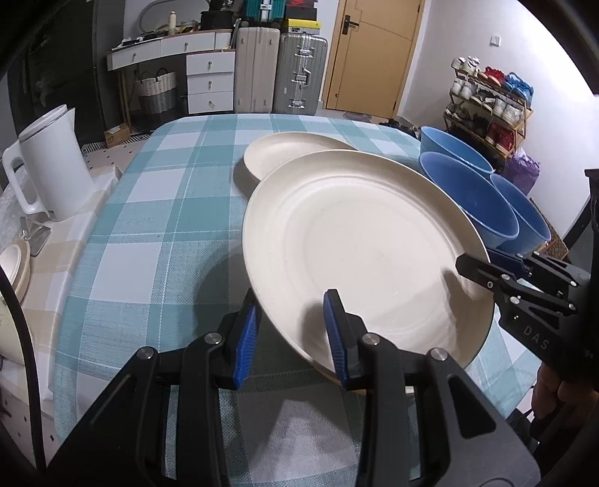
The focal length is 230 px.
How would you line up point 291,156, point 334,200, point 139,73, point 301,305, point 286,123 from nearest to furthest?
point 301,305 < point 334,200 < point 291,156 < point 286,123 < point 139,73

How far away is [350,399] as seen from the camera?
16.4 cm

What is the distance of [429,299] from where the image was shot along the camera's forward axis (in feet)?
0.523

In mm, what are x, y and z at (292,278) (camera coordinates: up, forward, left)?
(-29, 146, 1)

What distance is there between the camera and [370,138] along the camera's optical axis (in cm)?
59.0

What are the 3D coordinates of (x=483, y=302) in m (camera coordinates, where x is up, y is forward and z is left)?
(-0.058, 0.135, -0.158)

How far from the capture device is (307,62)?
1.615m

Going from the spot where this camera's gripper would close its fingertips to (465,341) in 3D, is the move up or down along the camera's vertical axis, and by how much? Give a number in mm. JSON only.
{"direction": "down", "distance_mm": 45}

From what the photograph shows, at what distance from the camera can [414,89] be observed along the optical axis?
8.063ft

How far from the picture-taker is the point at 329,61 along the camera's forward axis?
2.151 meters

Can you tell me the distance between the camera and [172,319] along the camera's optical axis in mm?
196

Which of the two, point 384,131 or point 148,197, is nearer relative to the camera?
point 148,197

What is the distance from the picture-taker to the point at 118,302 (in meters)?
0.191

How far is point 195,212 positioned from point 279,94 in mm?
1962

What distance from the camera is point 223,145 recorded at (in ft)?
1.482

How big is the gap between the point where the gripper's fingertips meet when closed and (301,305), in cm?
1.2

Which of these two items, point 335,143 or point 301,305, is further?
point 335,143

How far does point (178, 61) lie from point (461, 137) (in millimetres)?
2867

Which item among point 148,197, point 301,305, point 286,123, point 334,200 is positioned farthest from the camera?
point 286,123

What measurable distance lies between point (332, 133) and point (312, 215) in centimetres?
46.9

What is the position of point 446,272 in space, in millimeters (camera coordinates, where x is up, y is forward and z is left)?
(-36, 174, -139)

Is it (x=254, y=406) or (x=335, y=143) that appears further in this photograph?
(x=335, y=143)

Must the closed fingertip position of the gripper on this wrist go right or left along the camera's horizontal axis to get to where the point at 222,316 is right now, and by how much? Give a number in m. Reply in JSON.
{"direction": "left", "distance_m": 0.071}

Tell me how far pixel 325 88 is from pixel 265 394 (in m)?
2.998

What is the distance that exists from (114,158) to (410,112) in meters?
3.609

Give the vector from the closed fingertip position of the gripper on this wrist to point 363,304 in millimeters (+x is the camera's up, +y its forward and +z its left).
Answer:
(-15, 20, -49)

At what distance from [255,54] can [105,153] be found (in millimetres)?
1567
